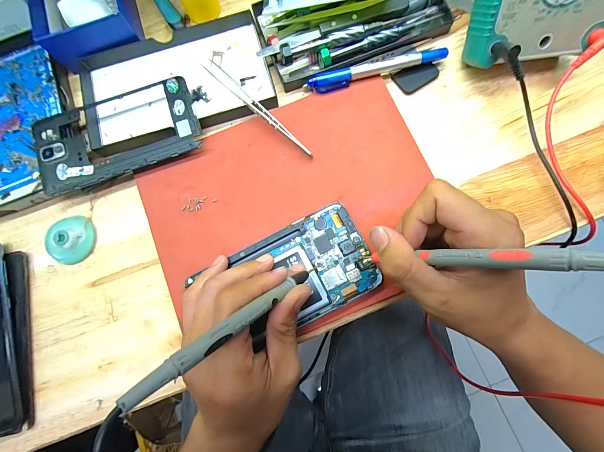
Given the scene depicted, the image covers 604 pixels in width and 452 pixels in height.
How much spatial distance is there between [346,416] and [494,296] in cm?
32.7

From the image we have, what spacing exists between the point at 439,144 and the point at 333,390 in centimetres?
36.6

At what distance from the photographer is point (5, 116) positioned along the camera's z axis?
27.0cm

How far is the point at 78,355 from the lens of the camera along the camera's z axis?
0.239m

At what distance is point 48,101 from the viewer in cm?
27.0

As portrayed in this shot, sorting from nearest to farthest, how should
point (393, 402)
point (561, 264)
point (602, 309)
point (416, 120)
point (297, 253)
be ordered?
point (561, 264), point (297, 253), point (416, 120), point (393, 402), point (602, 309)

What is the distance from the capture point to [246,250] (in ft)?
0.755

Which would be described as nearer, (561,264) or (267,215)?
(561,264)

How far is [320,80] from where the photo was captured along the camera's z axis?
25.1 centimetres

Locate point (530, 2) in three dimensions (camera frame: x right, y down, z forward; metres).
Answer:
(0.176, -0.172, 0.212)

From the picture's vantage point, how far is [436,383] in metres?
0.358

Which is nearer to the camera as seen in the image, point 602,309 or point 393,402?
point 393,402

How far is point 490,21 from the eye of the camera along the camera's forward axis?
0.719 feet

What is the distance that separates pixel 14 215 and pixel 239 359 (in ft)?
0.901

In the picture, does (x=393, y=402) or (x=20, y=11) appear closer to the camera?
(x=20, y=11)

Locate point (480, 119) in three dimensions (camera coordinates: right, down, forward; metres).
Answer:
(0.166, -0.099, 0.255)

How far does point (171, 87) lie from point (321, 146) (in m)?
0.147

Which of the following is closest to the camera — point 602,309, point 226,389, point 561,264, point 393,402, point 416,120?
point 561,264

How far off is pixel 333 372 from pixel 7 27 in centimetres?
55.4

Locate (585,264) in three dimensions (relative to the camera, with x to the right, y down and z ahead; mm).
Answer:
(117, 16, 113)

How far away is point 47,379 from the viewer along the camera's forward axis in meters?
0.234

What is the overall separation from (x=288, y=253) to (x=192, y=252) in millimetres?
84

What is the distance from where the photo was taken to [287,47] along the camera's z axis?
241mm
